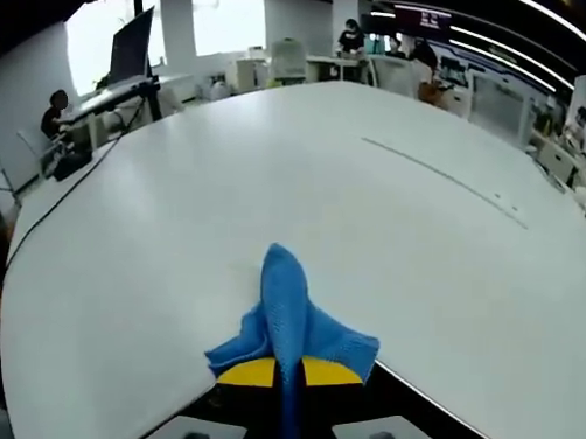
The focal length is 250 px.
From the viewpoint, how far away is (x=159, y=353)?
0.120 meters

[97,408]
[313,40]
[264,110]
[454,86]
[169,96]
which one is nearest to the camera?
[97,408]

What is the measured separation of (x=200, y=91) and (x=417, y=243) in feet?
16.675

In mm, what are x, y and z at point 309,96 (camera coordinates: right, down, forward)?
(52, -354, 643)

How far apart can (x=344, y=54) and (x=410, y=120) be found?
13.565 feet

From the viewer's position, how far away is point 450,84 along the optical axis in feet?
6.457

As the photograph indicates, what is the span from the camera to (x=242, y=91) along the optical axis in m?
3.857

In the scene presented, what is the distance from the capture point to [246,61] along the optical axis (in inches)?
140.83

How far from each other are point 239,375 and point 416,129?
0.557m

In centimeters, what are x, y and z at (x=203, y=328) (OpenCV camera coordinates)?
(-5.6, 6.8, 13.7)

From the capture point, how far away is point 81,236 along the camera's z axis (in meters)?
0.202

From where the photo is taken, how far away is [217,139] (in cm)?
37.4

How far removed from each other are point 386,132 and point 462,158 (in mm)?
157

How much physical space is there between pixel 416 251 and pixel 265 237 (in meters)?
0.128

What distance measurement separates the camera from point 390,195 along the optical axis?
254mm

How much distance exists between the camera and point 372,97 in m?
0.709

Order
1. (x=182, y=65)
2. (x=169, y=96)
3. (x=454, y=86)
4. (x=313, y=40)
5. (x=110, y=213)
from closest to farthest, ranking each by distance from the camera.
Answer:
1. (x=110, y=213)
2. (x=169, y=96)
3. (x=454, y=86)
4. (x=182, y=65)
5. (x=313, y=40)

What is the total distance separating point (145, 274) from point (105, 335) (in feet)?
0.196

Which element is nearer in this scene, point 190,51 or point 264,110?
point 264,110

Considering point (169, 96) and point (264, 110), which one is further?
point (169, 96)

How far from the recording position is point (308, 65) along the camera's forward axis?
10.003 feet

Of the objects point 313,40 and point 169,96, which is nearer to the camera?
point 169,96

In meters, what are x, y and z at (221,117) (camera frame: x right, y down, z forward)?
(-0.149, -0.223, 0.482)
